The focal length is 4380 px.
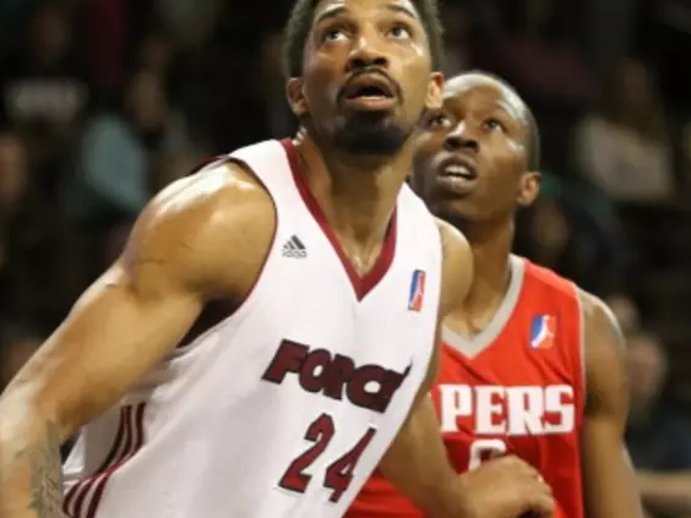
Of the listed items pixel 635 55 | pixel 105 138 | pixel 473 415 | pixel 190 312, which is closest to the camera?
pixel 190 312

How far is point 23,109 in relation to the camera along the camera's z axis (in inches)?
820

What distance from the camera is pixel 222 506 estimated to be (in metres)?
7.74

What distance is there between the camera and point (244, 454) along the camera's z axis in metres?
7.70

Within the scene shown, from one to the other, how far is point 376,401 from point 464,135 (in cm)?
197

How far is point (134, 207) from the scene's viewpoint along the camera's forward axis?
800 inches

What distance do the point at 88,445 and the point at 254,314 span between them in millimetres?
559

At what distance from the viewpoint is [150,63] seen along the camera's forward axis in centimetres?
2151

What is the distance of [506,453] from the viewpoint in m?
9.69

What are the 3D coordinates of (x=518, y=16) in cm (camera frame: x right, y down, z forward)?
(99, -138, 2497)

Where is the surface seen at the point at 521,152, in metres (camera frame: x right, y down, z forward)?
(0.40, -0.24, 10.04)

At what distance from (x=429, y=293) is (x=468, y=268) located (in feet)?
1.37

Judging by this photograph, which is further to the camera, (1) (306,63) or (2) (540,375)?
(2) (540,375)

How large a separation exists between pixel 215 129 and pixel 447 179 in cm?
1191

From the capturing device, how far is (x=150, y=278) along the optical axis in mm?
7269

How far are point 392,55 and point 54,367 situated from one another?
1.04 meters

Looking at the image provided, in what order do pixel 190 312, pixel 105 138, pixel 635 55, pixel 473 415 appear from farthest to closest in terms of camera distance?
pixel 635 55 > pixel 105 138 > pixel 473 415 > pixel 190 312

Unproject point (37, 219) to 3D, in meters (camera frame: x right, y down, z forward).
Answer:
(-1.36, -0.17, 19.34)

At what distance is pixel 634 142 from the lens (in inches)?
929

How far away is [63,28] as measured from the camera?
69.0 feet

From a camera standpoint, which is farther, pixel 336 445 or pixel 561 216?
pixel 561 216

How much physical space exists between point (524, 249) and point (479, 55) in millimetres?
3638

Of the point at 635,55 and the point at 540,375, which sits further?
the point at 635,55
